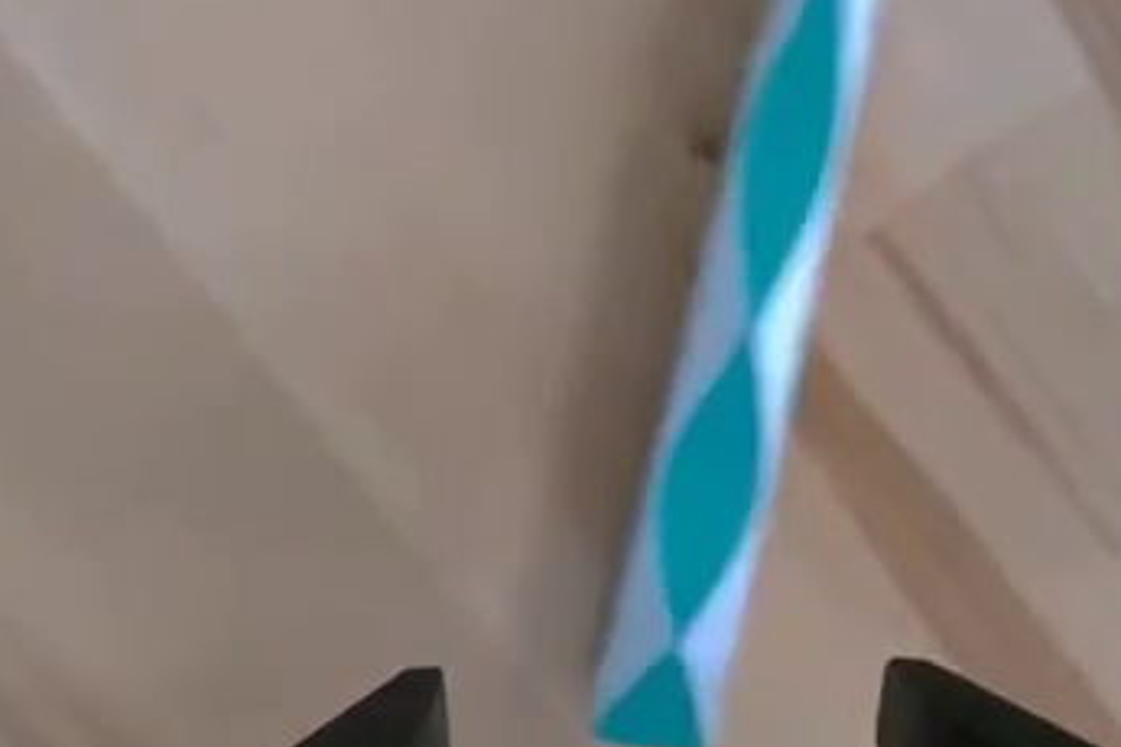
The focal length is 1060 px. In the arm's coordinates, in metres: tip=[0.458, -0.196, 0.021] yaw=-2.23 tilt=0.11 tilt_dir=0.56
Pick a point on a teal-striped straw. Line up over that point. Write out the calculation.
Teal-striped straw: pixel (713, 475)
Spot straight below the gripper: (667, 681)
Offset right in the picture ≈ 0.004 m
Offset up in the picture ≈ 0.023 m
Picture right, in the arm's axes = (cos(yaw), sin(yaw)) = (cos(-2.23), sin(-2.23)) = (-0.612, -0.790)
Picture up, in the arm's axes = (-sin(yaw), cos(yaw)) = (0.790, -0.612)
Move = offset right × picture right + offset up × picture up = 0.004 × (-0.612, -0.790) + 0.023 × (0.790, -0.612) = (0.016, -0.017) m
Target = tip + move = (0.458, -0.196) + (0.016, -0.017) = (0.474, -0.213) m
Distance to move = √(0.016² + (-0.017)²) = 0.023 m
Lined up already (within 0.02 m)? 0.023 ≥ 0.02, so no
